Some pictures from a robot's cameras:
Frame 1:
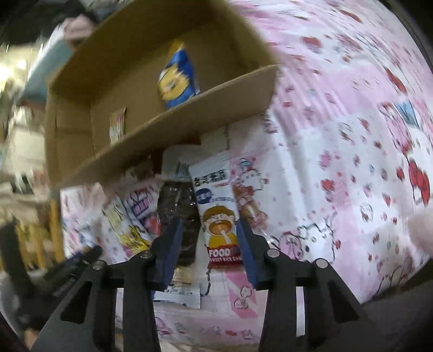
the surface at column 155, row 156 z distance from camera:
18.2 cm
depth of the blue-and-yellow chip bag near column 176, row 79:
14.3 cm
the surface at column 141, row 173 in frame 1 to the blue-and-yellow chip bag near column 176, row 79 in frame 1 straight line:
11.4 cm
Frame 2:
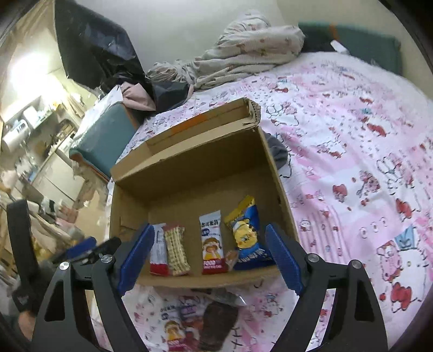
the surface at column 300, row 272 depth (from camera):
6.2 cm
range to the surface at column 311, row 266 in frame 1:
6.6 cm
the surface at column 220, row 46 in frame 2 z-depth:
74.0 cm
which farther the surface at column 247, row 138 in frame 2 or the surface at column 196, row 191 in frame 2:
The surface at column 196, row 191 in frame 2
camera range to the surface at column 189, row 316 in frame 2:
20.1 cm
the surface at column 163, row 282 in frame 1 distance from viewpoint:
6.4 cm
